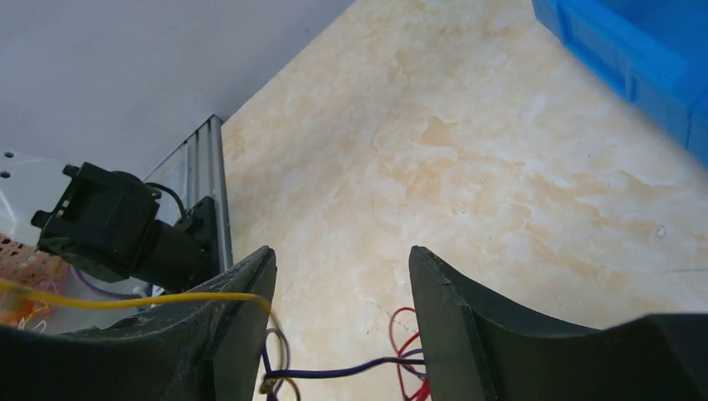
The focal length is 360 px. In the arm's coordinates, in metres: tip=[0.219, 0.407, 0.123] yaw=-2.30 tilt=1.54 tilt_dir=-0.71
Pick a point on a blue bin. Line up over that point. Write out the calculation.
Blue bin: at (638, 39)
Where the gripper would land: (443, 329)
Offset right in the picture ~ 0.145 m
Offset up in the picture ~ 0.099 m
Picture right, in the arm's axes = (cos(yaw), sin(yaw)) = (cos(-2.30), sin(-2.30)) = (-0.666, -0.746)
Picture up, in the arm's axes = (-sin(yaw), cos(yaw)) = (0.746, -0.666)
Move = offset right * picture right + offset up * picture up = 0.145 * (-0.666, -0.746) + 0.099 * (0.746, -0.666) = (-0.023, -0.174) m
Target = tip + move = (0.219, 0.407) + (-0.023, -0.174) = (0.196, 0.233) m
Distance to move = sqrt((-0.023)**2 + (-0.174)**2) = 0.176 m
Already lined up (within 0.02 m)? 0.176 >= 0.02, so no
